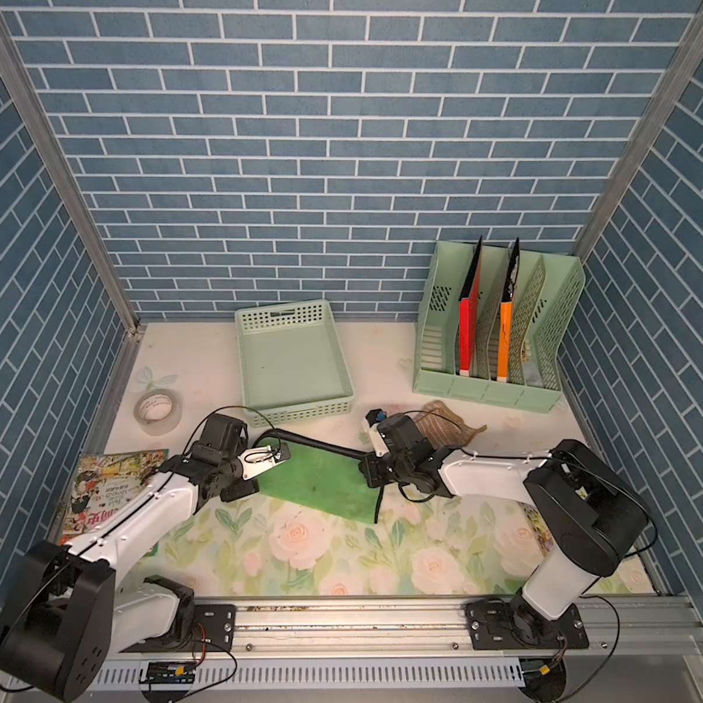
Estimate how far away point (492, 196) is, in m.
0.979
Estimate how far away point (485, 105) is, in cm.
83.6
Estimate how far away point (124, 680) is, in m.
0.706
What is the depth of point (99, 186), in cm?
95.4
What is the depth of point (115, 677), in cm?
70.7
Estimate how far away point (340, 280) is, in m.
1.160
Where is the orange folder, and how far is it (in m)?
(507, 303), 0.849 m
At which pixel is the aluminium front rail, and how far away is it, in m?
(416, 651), 0.735 m
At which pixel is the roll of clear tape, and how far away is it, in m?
(159, 412), 1.030 m
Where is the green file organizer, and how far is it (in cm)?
(501, 317), 86.4 cm
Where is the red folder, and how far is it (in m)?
(467, 309), 0.880 m
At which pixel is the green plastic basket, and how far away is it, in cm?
(292, 368), 112.7 cm
